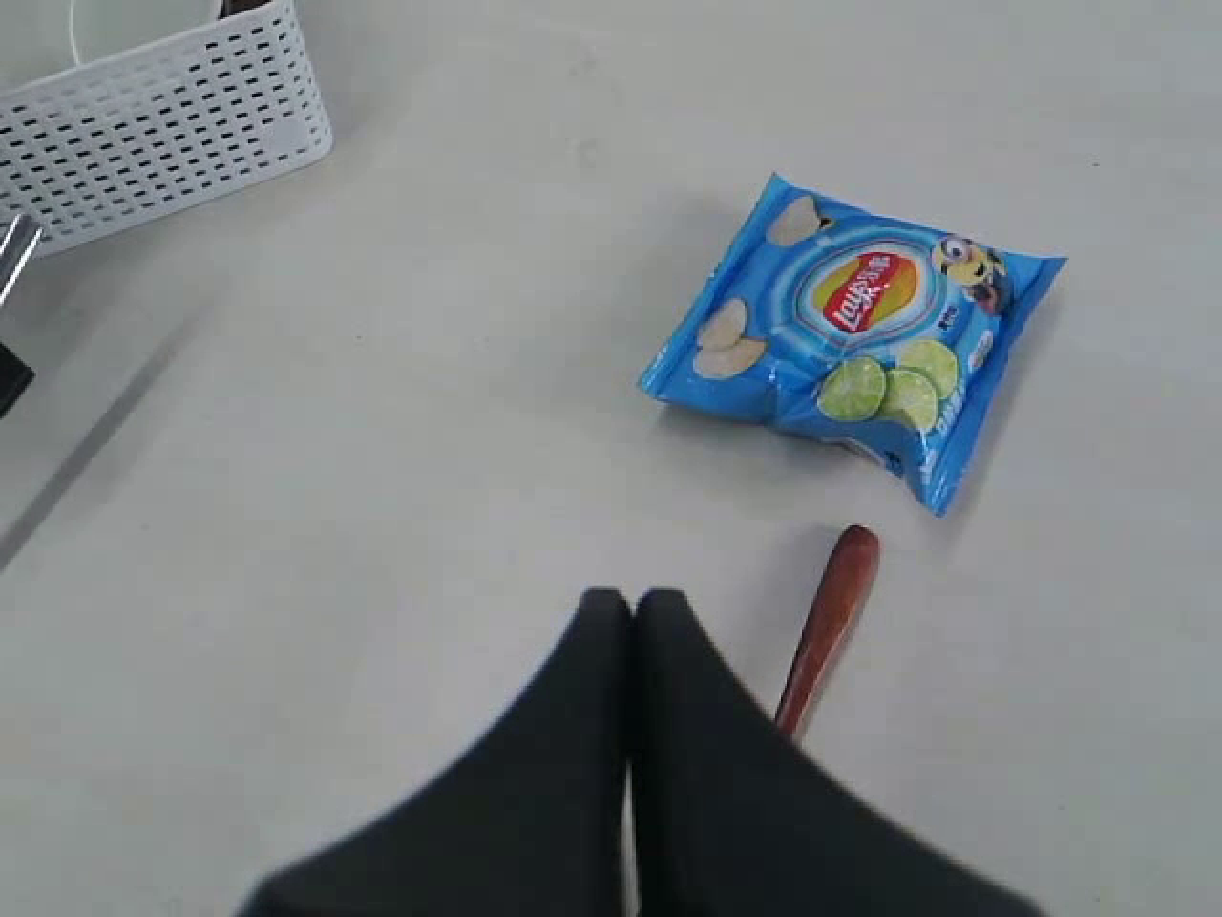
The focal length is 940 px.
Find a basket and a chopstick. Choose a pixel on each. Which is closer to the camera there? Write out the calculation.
Basket: at (121, 142), depth ≈ 41.2 cm
Chopstick: at (850, 572), depth ≈ 34.1 cm
Compare the depths: 34.1 < 41.2
Answer: chopstick
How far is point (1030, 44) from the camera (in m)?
0.49
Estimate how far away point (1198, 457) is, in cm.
36.5
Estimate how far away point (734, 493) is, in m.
0.37
